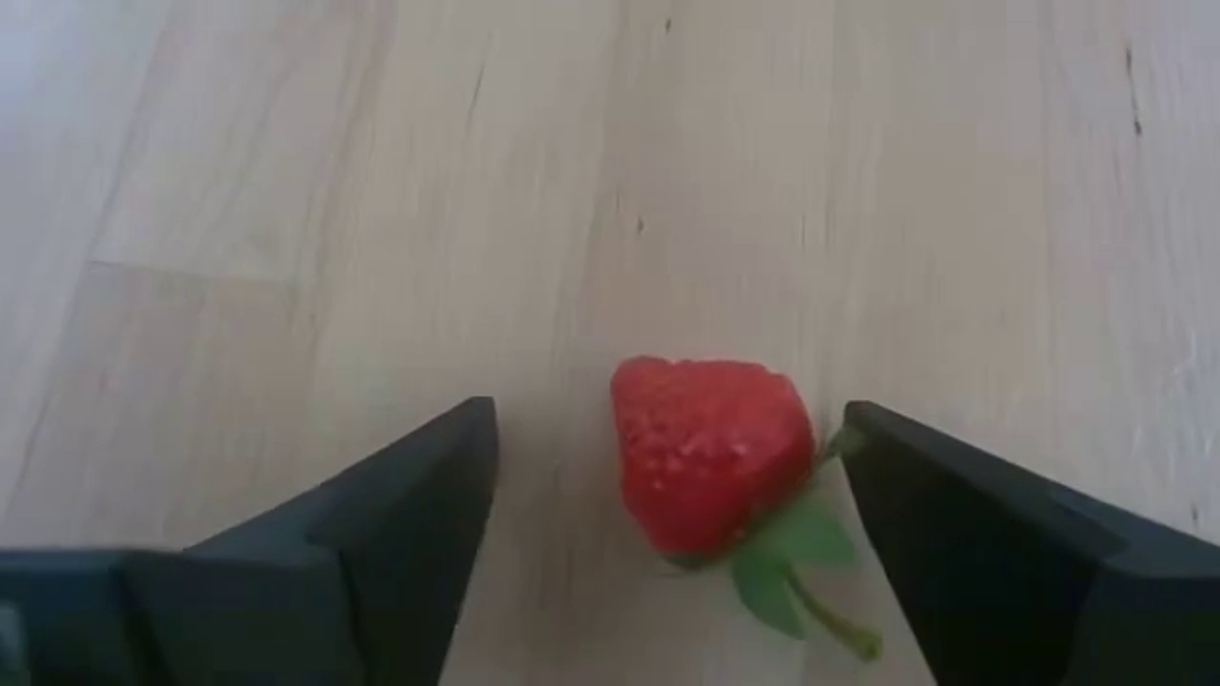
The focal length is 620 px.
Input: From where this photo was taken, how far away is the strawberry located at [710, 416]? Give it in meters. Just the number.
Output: 0.097
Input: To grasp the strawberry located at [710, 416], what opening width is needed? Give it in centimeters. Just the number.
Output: 3.1
